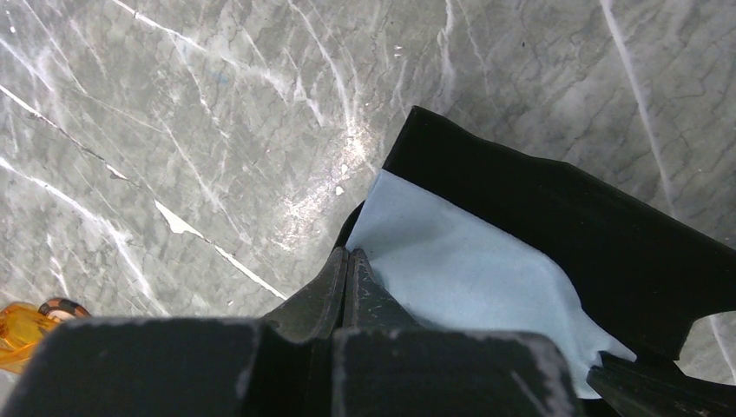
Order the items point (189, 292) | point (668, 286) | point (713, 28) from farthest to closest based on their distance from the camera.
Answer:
point (189, 292) → point (668, 286) → point (713, 28)

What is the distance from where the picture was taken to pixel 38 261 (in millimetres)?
221

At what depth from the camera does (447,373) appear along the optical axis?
0.102 feet

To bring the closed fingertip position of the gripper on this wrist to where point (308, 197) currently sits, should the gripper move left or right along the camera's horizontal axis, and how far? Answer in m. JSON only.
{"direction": "left", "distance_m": 0.022}

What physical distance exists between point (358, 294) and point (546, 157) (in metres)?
0.107

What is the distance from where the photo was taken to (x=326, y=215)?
0.181 meters

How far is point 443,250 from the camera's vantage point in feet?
0.519

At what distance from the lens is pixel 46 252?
0.218 metres

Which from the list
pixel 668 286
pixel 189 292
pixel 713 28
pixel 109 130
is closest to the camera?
pixel 713 28

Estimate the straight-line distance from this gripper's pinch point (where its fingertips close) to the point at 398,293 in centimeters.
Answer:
3.1

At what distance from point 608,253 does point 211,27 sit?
7.72 inches

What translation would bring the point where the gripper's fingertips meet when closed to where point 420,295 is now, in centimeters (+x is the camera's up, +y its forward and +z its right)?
(-2.0, 1.5, 2.9)

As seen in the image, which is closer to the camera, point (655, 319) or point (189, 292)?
point (655, 319)

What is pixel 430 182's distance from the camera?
6.39 inches

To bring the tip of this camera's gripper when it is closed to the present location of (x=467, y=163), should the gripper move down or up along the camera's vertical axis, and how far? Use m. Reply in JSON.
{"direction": "up", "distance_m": 0.037}

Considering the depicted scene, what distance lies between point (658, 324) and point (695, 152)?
0.078m

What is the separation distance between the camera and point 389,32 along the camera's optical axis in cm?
14.8

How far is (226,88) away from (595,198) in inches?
6.54

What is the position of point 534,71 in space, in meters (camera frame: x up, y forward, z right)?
(0.054, 0.145, 0.065)

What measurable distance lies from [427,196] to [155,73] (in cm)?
13.4

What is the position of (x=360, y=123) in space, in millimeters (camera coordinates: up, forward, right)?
(38, 163, -3)

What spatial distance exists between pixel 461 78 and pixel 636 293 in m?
0.122

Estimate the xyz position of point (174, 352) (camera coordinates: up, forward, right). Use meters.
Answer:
(-0.012, 0.032, -0.017)

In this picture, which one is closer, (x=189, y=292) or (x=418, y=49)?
(x=418, y=49)

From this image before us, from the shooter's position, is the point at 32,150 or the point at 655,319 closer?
the point at 655,319

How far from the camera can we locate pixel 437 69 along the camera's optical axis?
0.150 metres

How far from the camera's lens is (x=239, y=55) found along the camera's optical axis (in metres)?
0.160
